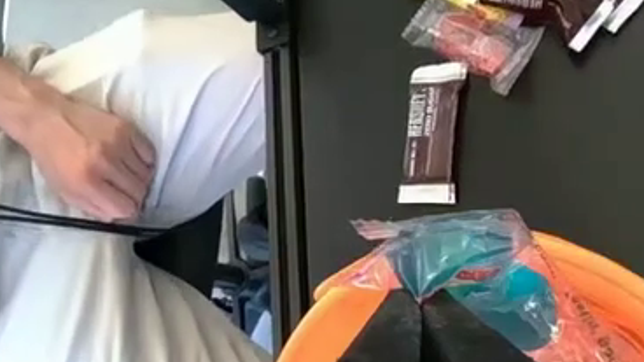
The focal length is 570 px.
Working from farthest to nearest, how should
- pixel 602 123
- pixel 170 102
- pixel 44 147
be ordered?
pixel 170 102 > pixel 44 147 > pixel 602 123

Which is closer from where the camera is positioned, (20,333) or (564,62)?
(564,62)

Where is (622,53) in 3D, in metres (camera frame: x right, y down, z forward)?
(0.146, -0.062, 0.269)

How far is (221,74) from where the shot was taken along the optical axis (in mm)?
605

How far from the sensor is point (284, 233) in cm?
34.3

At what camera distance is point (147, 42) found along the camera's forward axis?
2.089 feet

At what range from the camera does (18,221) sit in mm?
588

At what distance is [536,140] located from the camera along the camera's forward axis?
0.28 m

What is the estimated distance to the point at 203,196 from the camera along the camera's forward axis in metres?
0.66

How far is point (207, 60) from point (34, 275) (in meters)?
0.28

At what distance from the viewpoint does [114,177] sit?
1.866 ft

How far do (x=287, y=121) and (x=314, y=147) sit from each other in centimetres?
2.6

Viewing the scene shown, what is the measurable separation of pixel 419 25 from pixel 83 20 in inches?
74.78

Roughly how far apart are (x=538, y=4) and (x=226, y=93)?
1.251 feet

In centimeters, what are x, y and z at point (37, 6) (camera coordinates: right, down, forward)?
(-100.6, -61.7, 213.7)

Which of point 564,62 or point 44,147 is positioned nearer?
point 564,62

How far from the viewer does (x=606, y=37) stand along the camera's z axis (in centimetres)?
27.4

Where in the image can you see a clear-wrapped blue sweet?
[480,266]
